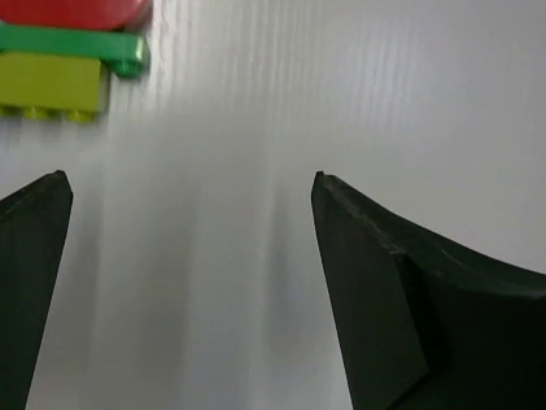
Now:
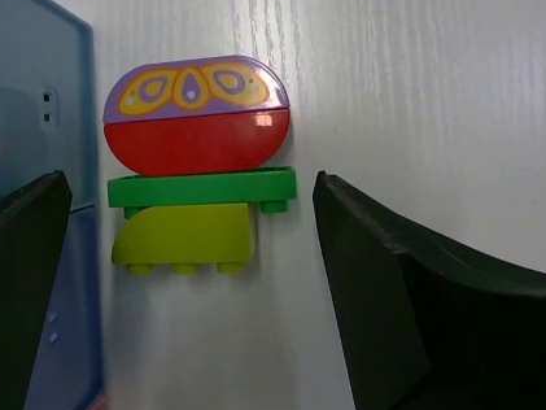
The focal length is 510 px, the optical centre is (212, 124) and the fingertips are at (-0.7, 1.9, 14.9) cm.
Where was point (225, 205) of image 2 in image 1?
[79, 58]
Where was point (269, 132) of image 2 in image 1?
[128, 0]
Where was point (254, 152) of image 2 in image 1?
[113, 15]
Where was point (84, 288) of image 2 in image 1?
out of view
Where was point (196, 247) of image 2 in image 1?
[48, 92]
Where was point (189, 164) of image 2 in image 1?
[51, 17]
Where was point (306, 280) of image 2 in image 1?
[143, 137]
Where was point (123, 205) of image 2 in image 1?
out of view
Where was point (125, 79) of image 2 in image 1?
out of view
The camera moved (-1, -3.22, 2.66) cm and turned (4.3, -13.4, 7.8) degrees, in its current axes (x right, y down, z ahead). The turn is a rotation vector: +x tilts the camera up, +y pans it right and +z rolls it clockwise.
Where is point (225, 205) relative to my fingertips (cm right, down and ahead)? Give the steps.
In image 1: (79, 58)
Lens distortion: small
Corrected for the turn = (79, 58) rotated by (-4.3, 13.4, -7.8) degrees = (196, 108)
Shift in y = 108 - 205 = -97 px
Pixels from centre = 108 - 124 = -16 px
Depth = (focal length * move down - pixels from centre * move ahead) / shift = (510 * (-3.22) - (-16) * 2.66) / (-97) = (-1642.2 - (-42.56)) / (-97) = -1599.64 / (-97) = 16.5 cm
Right of the camera = (x - centre x) * depth / focal length = (225 - 212) * 16.5 / 510 = 0.4 cm
Down from the camera = (y - centre y) * depth / focal length = (205 - 124) * 16.5 / 510 = 2.6 cm
From the fingertips = (right, down, depth) - fingertips = (0.4, 2.6, 16.5) - (-0.7, 1.9, 14.9) = (1.1, 0.7, 1.6) cm
Between the fingers? maybe
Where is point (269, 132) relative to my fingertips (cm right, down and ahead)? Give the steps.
In image 1: (128, 0)
Lens distortion: small
Corrected for the turn = (128, 0) rotated by (-4.3, 13.4, -7.8) degrees = (235, 45)
Shift in y = 45 - 132 = -87 px
Pixels from centre = 45 - 124 = -79 px
Depth = (focal length * move down - pixels from centre * move ahead) / shift = (510 * (-3.22) - (-79) * 2.66) / (-87) = (-1642.2 - (-210.14)) / (-87) = -1432.06 / (-87) = 16.5 cm
Right of the camera = (x - centre x) * depth / focal length = (269 - 212) * 16.5 / 510 = 1.8 cm
Down from the camera = (y - centre y) * depth / focal length = (132 - 124) * 16.5 / 510 = 0.3 cm
From the fingertips = (right, down, depth) - fingertips = (1.8, 0.3, 16.5) - (-0.7, 1.9, 14.9) = (2.5, -1.6, 1.6) cm
Between the fingers? no
